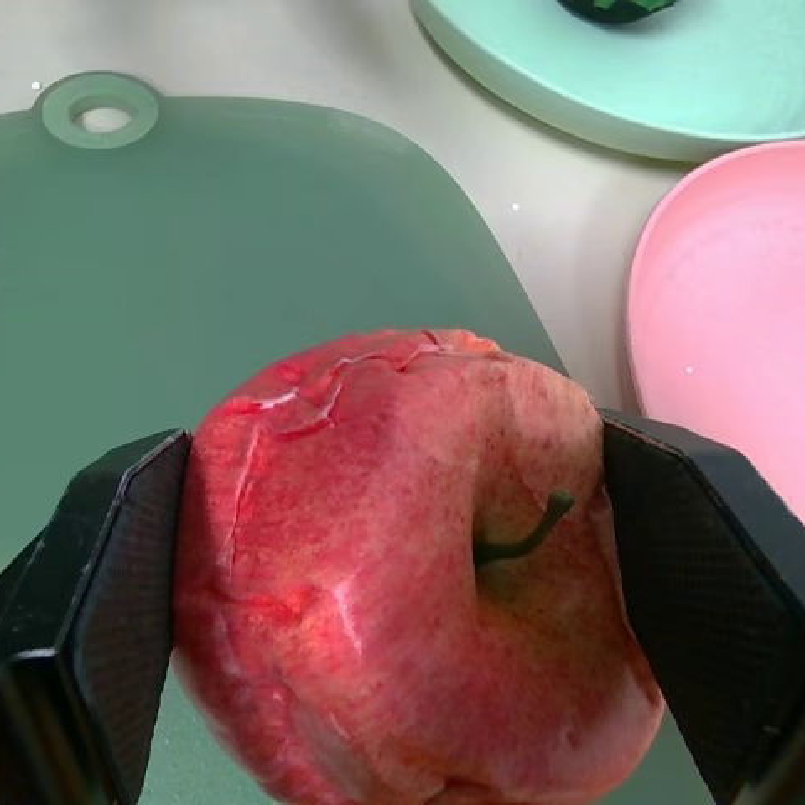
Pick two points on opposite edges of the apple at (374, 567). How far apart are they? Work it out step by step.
True size ~ 5.8 cm
Endpoints: (176, 567), (616, 567)
Size in pixels = 616 - 176 = 440 px
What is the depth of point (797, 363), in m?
0.201
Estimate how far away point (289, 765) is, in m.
0.073
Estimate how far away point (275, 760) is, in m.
0.074
